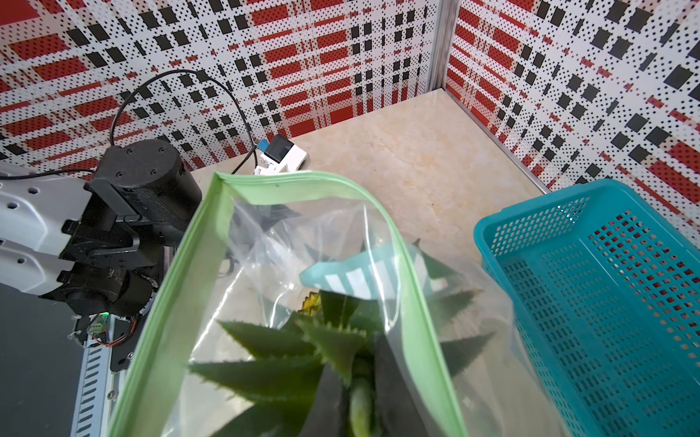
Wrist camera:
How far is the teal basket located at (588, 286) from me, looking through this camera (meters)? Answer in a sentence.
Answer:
The teal basket located at (588, 286) has a depth from the camera of 0.419 m.
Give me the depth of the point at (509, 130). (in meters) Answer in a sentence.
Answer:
By my estimate, the point at (509, 130) is 0.599 m from the camera.
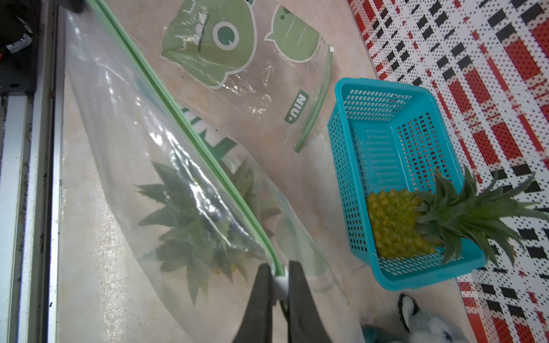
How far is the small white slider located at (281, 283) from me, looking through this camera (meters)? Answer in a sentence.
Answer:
The small white slider located at (281, 283) has a depth from the camera of 0.083 m.
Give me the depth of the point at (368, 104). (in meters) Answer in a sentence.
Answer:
By my estimate, the point at (368, 104) is 0.457 m from the camera.
